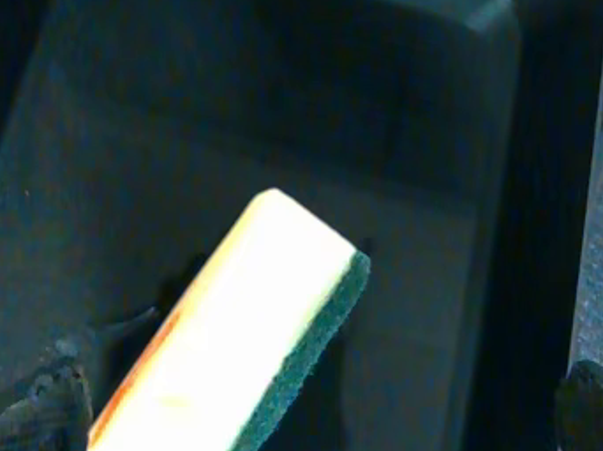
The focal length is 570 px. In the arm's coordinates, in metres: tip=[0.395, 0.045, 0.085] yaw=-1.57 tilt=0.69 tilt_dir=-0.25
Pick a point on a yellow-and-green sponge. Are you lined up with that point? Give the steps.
Yellow-and-green sponge: pixel (224, 365)
Spot straight below the gripper: (285, 368)
Error right in the picture: about -0.014 m
Error up in the picture: about 0.000 m
Picture right, in the arm's axes = (cos(yaw), sin(yaw)) = (cos(-1.57), sin(-1.57)) = (0.001, -1.000)
Picture up, in the arm's axes = (-sin(yaw), cos(yaw)) = (1.000, 0.001)
Move = error right * picture right + error up * picture up = -0.014 * (0.001, -1.000) + 0.000 * (1.000, 0.001) = (0.000, 0.014) m
Target = tip + move = (0.395, 0.045) + (0.000, 0.014) = (0.395, 0.059) m
Distance to move = sqrt(0.000^2 + 0.014^2) = 0.014 m
Lined up (within 0.02 m)? 0.014 < 0.02, so yes
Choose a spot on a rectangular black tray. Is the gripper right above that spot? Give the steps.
Rectangular black tray: pixel (533, 83)
Spot straight below the gripper: (285, 368)
Error right in the picture: about 0.097 m
Error up in the picture: about 0.097 m
Picture right, in the arm's axes = (cos(yaw), sin(yaw)) = (cos(-1.57), sin(-1.57)) = (0.001, -1.000)
Picture up, in the arm's axes = (-sin(yaw), cos(yaw)) = (1.000, 0.001)
Move = error right * picture right + error up * picture up = 0.097 * (0.001, -1.000) + 0.097 * (1.000, 0.001) = (0.097, -0.097) m
Target = tip + move = (0.395, 0.045) + (0.097, -0.097) = (0.492, -0.052) m
Distance to move = sqrt(0.097^2 + (-0.097)^2) = 0.137 m
Lined up (within 0.02 m)? 0.137 >= 0.02, so no
